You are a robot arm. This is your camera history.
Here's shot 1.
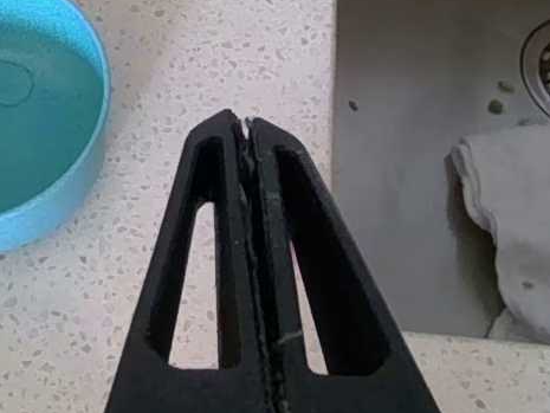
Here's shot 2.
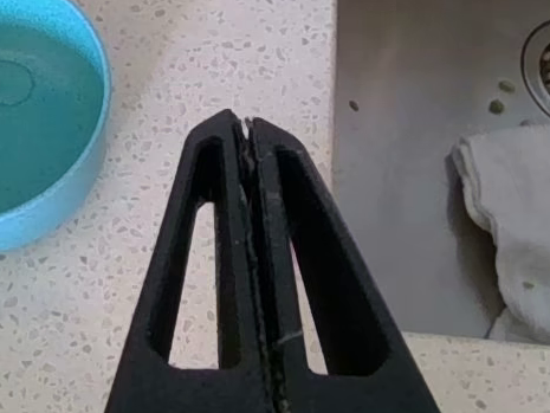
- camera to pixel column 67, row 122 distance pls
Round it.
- 33 centimeters from the camera.
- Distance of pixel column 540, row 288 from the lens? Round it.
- Looks like 58 centimeters.
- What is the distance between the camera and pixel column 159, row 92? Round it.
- 35 centimeters.
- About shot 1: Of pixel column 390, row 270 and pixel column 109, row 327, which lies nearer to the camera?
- Closer: pixel column 109, row 327
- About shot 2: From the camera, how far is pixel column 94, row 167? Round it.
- Depth: 29 centimeters.
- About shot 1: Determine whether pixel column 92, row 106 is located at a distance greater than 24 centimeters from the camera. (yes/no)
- yes
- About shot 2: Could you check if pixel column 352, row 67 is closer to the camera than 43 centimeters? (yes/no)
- no
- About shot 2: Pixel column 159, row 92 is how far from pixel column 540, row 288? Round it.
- 35 centimeters
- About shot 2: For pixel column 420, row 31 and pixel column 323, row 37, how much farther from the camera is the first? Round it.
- 30 centimeters.
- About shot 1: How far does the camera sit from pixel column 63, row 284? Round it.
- Depth: 31 centimeters.
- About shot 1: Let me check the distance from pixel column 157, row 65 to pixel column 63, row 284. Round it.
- Close to 11 centimeters.
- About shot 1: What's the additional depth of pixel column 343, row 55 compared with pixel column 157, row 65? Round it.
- It's 30 centimeters farther away.
